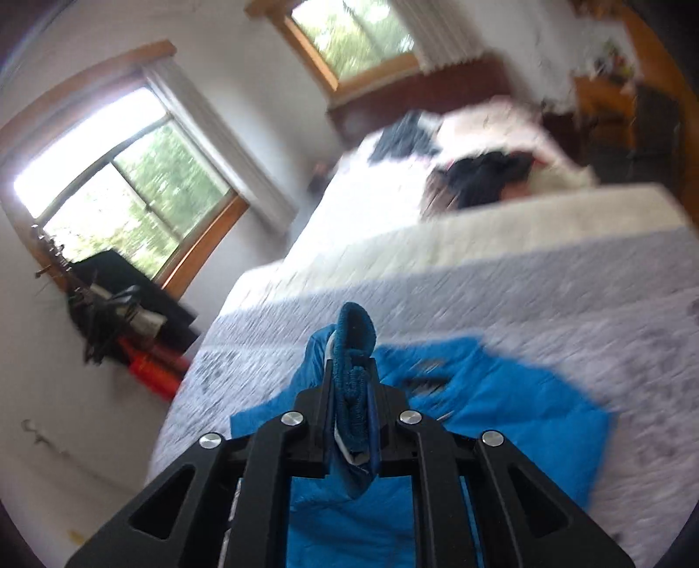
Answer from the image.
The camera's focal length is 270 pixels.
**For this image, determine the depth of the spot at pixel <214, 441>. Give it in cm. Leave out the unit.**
6.5

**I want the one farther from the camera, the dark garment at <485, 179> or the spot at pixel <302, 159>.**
spot at pixel <302, 159>

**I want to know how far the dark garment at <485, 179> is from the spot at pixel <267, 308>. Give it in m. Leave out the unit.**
0.744

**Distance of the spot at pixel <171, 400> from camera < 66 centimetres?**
no

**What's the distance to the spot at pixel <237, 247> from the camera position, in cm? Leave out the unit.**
196.6

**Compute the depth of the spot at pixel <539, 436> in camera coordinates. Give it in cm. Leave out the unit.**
23.9

